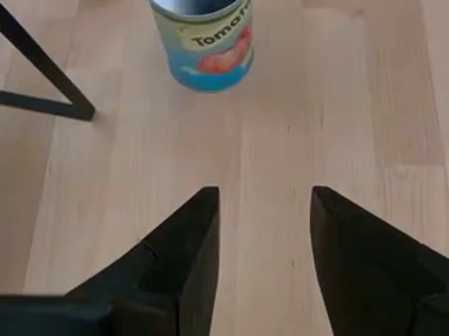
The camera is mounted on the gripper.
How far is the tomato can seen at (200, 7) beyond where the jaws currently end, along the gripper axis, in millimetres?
164 mm from the fingertips.
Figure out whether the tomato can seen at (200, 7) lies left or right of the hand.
Left, no doubt.
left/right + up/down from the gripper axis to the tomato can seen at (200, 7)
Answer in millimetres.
Move 23 mm to the left and 32 mm up.
